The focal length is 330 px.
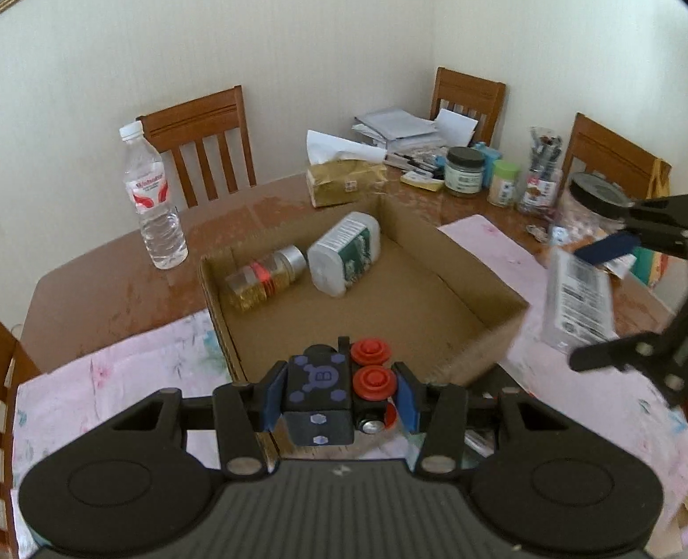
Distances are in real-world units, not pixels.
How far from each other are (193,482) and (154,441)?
0.059 ft

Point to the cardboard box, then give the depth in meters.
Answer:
(487, 303), 0.315 meters

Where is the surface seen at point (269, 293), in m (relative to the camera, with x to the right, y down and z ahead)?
(-0.081, 0.015, 0.354)

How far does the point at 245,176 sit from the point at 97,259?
0.797 meters

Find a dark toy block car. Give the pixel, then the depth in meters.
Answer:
(321, 394), 0.125 meters

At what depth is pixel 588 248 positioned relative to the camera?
0.631 ft

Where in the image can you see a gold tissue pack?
(345, 184)

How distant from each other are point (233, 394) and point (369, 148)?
1.514 ft

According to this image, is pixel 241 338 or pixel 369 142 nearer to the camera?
pixel 241 338

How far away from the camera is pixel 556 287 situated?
0.577 feet

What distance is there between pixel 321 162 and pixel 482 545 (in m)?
0.558

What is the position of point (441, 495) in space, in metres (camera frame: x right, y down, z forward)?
(0.018, 0.039, 0.049)

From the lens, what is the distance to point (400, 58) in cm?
122.5

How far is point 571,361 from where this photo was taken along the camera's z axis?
14.6 centimetres

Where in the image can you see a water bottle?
[152, 199]

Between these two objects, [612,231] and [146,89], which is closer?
[612,231]

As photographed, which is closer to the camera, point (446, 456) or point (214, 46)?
point (446, 456)

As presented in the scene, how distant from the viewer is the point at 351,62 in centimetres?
115.1

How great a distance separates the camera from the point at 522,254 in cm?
43.8

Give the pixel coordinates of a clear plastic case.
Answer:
(577, 299)

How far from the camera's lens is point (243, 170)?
3.845ft

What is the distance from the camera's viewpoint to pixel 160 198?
38.7cm
